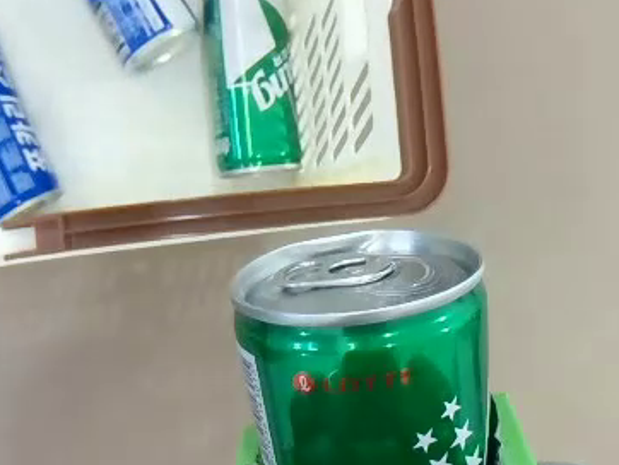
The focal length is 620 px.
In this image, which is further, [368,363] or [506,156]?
[506,156]

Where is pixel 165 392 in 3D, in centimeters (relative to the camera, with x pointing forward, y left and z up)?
(39.5, 9.7, -10.5)

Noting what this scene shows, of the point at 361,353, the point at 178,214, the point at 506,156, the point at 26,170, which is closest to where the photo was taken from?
the point at 361,353

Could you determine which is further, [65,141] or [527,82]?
[527,82]

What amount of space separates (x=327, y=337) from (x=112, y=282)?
0.312 meters

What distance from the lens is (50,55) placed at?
0.373 metres

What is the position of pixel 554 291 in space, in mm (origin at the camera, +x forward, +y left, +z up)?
(462, -193, -44)

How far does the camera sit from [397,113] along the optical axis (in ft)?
0.742

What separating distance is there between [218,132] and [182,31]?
66 mm

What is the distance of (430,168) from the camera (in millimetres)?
222

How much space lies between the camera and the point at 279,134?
364mm

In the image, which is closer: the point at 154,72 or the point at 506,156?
the point at 154,72

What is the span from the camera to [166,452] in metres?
0.395

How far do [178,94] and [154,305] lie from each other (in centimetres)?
13.7

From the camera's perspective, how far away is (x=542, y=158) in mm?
459

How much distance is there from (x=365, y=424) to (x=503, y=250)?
37.1 cm

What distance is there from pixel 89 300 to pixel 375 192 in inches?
9.54

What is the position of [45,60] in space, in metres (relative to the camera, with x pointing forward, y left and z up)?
(0.372, 0.173, 0.115)

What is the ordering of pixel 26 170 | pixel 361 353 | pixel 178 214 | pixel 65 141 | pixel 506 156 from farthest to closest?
pixel 506 156 → pixel 65 141 → pixel 26 170 → pixel 178 214 → pixel 361 353

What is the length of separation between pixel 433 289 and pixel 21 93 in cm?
34.9

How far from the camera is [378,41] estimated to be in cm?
24.4

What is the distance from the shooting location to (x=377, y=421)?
105 millimetres

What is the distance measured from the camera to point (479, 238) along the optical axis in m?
0.446
